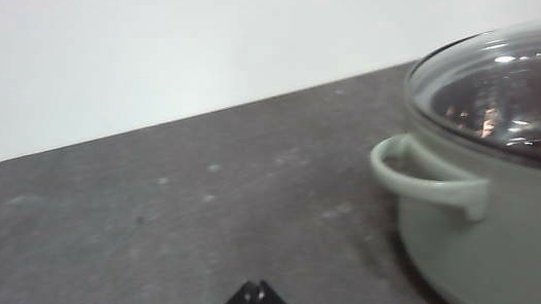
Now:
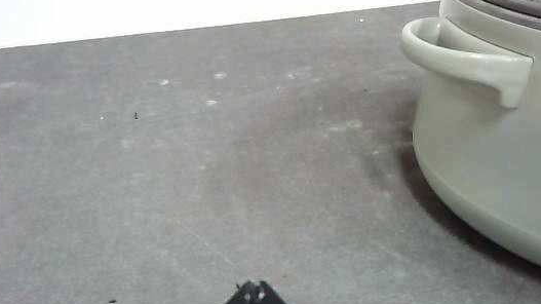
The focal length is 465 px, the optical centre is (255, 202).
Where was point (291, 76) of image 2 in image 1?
[280, 161]
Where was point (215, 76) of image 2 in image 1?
[209, 169]
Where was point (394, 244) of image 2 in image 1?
out of view
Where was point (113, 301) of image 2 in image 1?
out of view
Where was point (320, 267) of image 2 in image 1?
out of view
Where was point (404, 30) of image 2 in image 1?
[372, 155]
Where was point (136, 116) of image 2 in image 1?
[140, 221]
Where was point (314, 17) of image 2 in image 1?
[295, 94]
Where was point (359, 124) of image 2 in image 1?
[350, 207]
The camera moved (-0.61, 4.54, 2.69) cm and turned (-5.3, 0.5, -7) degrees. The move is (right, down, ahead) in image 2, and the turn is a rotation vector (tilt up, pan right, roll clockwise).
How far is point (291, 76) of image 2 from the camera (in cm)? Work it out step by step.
In image 1: (280, 161)
Lens distortion: small
Without the rotation = (280, 161) rotated by (5.3, -0.5, 7) degrees = (284, 120)
Disparity in y = 120 - 76 = 44 px
Pixels from centre = 120 - 202 = -82 px
Depth = (focal length × move down - pixels from centre × move ahead) / disparity = (465 × 4.54 - (-82) × 2.69) / 44 = (2111.1 - (-220.58)) / 44 = 2331.68 / 44 = 53.0 cm
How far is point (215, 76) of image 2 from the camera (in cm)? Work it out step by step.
In image 1: (209, 169)
Lens distortion: small
Without the rotation = (209, 169) rotated by (5.3, -0.5, 7) degrees = (211, 120)
Disparity in y = 120 - 76 = 44 px
Pixels from centre = 120 - 202 = -82 px
Depth = (focal length × move down - pixels from centre × move ahead) / disparity = (465 × 4.54 - (-82) × 2.69) / 44 = (2111.1 - (-220.58)) / 44 = 2331.68 / 44 = 53.0 cm
